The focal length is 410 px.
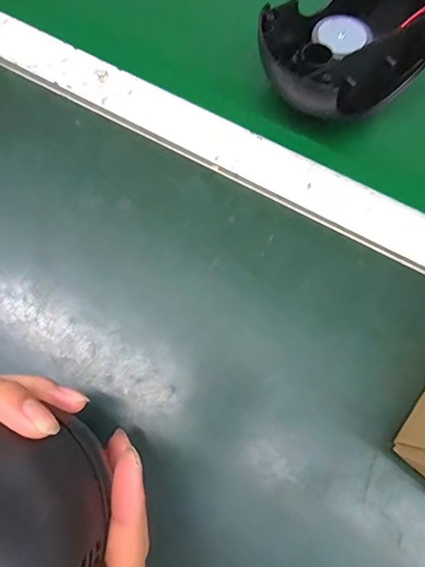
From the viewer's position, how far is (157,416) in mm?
273

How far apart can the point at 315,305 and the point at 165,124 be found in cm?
18.3

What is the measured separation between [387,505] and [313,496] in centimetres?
4.5

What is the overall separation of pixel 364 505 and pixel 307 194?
0.693 ft

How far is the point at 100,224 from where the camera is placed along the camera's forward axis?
315mm

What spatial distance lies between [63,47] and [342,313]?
312 millimetres

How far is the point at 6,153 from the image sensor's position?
32.1 cm

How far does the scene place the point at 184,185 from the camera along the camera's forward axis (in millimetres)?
313

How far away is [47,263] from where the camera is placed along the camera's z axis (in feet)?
1.009

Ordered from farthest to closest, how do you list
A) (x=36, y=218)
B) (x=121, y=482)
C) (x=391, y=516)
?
(x=36, y=218) → (x=391, y=516) → (x=121, y=482)

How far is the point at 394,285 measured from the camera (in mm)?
296

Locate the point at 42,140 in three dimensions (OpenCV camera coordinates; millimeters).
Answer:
(-135, -115, 322)

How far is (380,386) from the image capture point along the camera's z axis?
28.0cm

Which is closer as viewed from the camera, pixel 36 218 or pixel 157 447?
pixel 157 447

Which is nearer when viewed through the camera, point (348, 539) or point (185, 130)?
point (348, 539)

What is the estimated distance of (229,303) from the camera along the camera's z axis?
0.968 feet

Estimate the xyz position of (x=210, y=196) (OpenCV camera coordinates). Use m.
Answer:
(-0.001, -0.066, 0.309)

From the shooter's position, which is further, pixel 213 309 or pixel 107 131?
pixel 107 131

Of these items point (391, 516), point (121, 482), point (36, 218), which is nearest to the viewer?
point (121, 482)

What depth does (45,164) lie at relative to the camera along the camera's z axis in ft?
1.058

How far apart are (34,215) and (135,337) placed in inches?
5.09

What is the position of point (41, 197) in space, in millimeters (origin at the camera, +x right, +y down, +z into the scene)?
(-135, -68, 321)

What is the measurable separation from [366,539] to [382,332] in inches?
5.01
